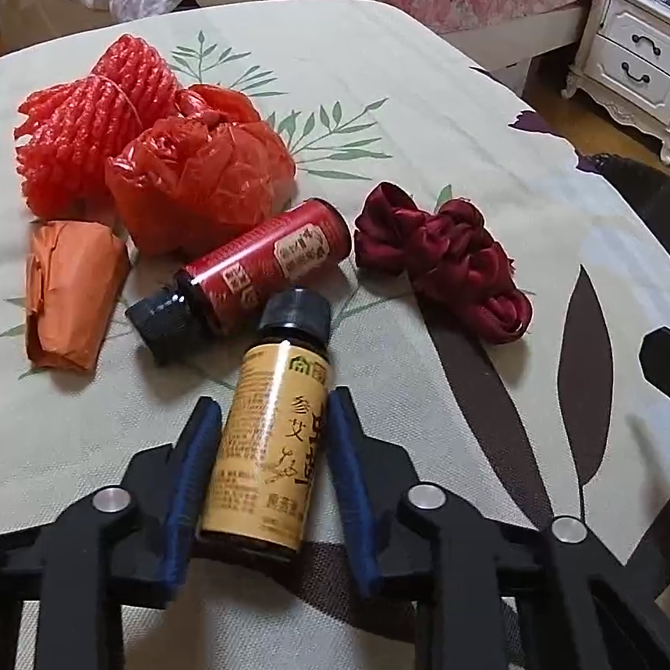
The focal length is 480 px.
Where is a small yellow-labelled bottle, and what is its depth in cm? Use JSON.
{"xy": [267, 454], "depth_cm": 9.9}
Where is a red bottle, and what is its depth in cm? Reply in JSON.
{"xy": [228, 285], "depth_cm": 13.0}
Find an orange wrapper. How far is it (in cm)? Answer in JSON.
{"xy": [76, 267], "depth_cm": 14.2}
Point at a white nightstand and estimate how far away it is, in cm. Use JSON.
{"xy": [644, 63], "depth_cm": 117.7}
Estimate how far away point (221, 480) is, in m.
0.098
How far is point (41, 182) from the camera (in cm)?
15.2
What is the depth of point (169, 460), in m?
0.091
